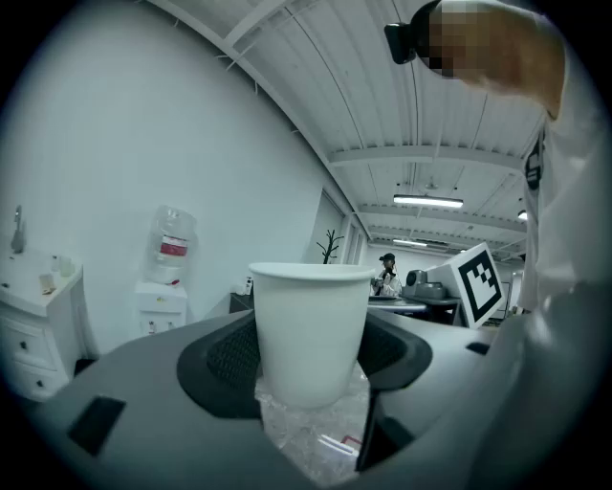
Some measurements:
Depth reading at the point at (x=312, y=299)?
0.05 m.

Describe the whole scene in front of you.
A plain white cup stands upright close to the camera, between the dark pads of a gripper, with crinkled clear plastic below it. Behind it is a white-walled room with a sink cabinet and a water dispenser on the left, and lights on a beamed ceiling. A person in a dark cap is in the background, and someone in light clothing is close by on the right, near a cube with a black and white marker.

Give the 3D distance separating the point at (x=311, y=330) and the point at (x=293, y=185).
1.87 m.

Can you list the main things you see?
White cup, clear plastic, gripper, water dispenser, sink cabinet, coat rack, marker cube, ceiling lights, people

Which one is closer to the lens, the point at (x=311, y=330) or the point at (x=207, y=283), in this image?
The point at (x=311, y=330).

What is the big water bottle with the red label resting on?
It is resting on top of a white dispenser stand against the wall.

